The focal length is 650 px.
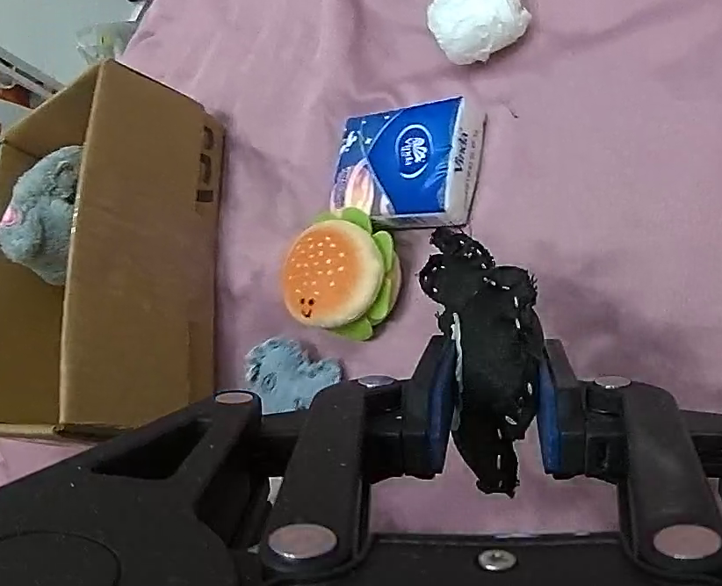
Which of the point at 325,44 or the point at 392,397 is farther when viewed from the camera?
the point at 325,44

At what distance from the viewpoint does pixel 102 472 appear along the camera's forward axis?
81mm

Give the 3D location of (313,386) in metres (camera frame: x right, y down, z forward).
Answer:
(-0.022, 0.041, 0.289)

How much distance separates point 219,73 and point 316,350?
8.60 inches

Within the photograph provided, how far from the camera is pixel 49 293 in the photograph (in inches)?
16.91

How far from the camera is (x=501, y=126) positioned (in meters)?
0.265

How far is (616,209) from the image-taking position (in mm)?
226

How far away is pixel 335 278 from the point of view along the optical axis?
0.278 meters

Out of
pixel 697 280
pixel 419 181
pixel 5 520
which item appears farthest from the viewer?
pixel 419 181

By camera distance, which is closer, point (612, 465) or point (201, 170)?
point (612, 465)

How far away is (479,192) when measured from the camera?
0.265m

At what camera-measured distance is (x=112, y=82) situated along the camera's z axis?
0.326 metres

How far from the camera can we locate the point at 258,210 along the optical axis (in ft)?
1.177

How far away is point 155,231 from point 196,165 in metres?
0.051

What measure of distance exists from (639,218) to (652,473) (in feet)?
0.560

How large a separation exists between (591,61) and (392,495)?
197 millimetres

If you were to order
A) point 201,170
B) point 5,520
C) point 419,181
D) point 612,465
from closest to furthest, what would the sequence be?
point 5,520 < point 612,465 < point 419,181 < point 201,170

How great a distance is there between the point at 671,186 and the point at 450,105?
0.098 m

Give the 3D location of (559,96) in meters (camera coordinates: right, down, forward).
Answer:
(0.080, -0.080, 0.251)

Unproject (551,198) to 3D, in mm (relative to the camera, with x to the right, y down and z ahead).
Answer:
(73, -36, 244)

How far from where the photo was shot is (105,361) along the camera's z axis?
30.0 cm

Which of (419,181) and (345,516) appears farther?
(419,181)

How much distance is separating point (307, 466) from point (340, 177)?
0.233m
